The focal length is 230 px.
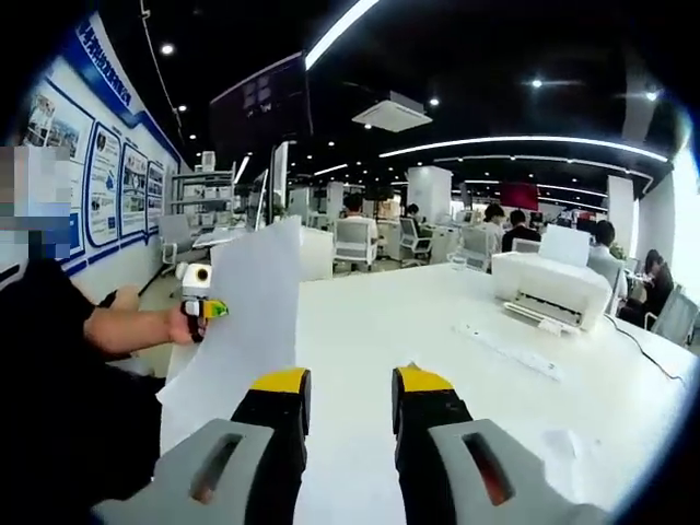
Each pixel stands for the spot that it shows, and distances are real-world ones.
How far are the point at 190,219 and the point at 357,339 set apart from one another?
5066 millimetres

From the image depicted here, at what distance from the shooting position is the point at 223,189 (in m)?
4.26

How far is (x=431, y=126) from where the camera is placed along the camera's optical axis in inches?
135.85

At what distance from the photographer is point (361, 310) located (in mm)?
566

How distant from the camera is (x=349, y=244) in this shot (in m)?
2.69

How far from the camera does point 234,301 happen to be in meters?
0.30

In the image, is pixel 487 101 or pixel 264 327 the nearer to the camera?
pixel 264 327

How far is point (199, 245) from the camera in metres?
0.67

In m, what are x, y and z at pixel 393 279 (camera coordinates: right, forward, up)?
(0.155, 0.826, -0.049)

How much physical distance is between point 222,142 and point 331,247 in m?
1.51

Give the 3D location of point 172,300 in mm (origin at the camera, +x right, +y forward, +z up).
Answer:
(-2075, 2083, -400)

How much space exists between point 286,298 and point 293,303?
0.01m

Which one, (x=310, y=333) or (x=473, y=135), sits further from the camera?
(x=473, y=135)

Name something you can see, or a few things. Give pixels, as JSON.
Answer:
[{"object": "printer", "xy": [549, 287]}]

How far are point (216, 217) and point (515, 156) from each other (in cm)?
667.7

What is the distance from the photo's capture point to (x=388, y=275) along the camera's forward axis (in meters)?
0.87

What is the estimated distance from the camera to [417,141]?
13.959 ft

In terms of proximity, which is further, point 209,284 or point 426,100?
point 426,100
